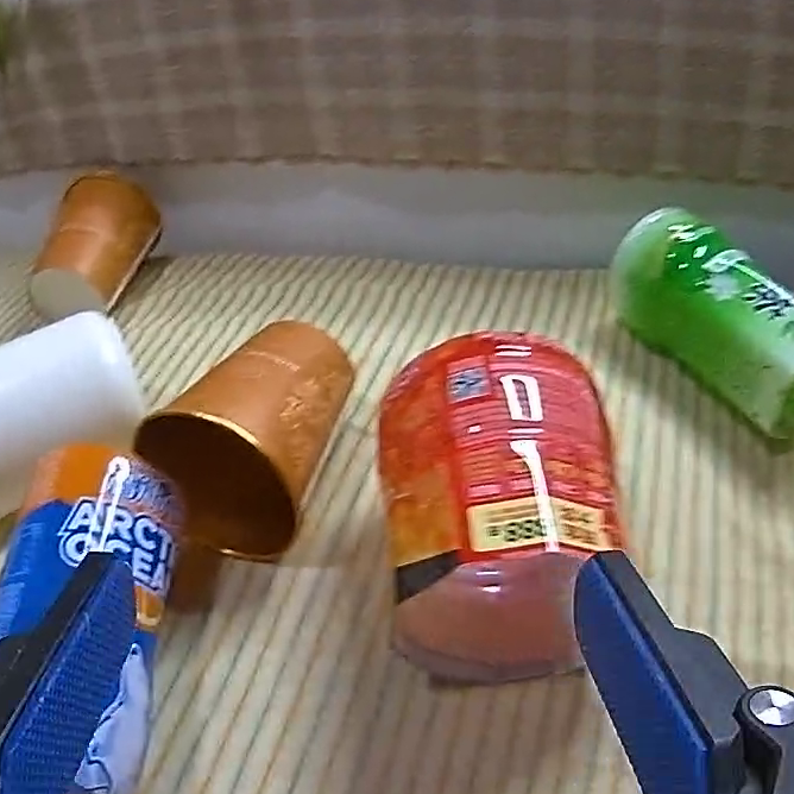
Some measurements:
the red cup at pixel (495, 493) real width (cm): 7.2
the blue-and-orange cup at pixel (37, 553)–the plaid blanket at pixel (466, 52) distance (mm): 311
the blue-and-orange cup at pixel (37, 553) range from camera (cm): 21.6
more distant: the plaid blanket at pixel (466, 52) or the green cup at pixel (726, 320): plaid blanket
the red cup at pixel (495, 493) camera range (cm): 20.1
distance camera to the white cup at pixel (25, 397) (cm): 28.8
